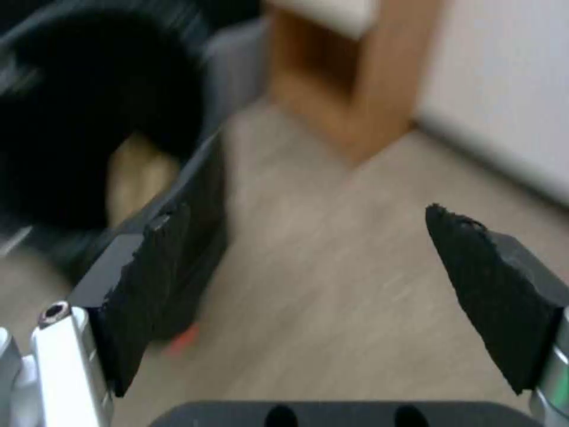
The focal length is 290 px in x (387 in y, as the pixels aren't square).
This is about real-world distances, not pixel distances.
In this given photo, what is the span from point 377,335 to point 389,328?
27mm

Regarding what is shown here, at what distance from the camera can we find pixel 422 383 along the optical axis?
487 mm

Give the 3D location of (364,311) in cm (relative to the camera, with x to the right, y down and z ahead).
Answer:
(15.5, 14.0, 55.7)

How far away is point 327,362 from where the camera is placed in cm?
50.1

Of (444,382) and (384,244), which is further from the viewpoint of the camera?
(384,244)

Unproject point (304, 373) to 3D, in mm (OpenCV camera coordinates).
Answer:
(33, 202, 487)

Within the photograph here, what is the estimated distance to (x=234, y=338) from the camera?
0.52m

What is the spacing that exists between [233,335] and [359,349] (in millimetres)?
229

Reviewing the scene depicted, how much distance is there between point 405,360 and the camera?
19.98 inches

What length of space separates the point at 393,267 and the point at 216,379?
39.4 cm

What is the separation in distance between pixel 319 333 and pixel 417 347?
180 mm

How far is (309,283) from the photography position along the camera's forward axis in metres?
0.59

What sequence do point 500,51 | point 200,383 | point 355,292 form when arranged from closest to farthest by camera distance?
point 200,383 < point 355,292 < point 500,51

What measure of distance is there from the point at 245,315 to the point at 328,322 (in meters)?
0.16

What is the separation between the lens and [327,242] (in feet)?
2.12

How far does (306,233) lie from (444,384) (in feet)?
1.10

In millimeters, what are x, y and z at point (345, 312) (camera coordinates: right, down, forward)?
(118, 141, 553)

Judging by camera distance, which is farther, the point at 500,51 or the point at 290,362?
the point at 500,51

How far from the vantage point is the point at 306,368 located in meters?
0.49

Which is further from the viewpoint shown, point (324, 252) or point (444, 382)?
point (324, 252)

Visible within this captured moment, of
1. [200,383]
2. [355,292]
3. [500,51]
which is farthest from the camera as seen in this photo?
[500,51]

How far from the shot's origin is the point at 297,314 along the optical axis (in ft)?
1.80

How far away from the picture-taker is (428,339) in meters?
0.53
